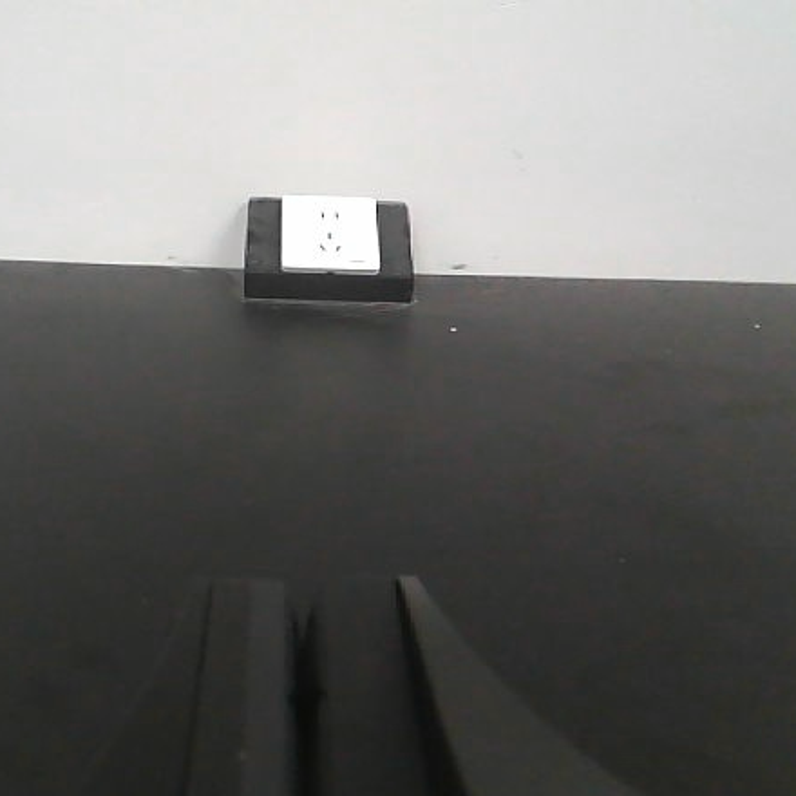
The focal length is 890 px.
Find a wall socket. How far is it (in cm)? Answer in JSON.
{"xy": [328, 230], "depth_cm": 79.9}
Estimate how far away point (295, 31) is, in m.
0.772
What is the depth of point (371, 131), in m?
0.809
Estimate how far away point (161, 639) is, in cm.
37.8
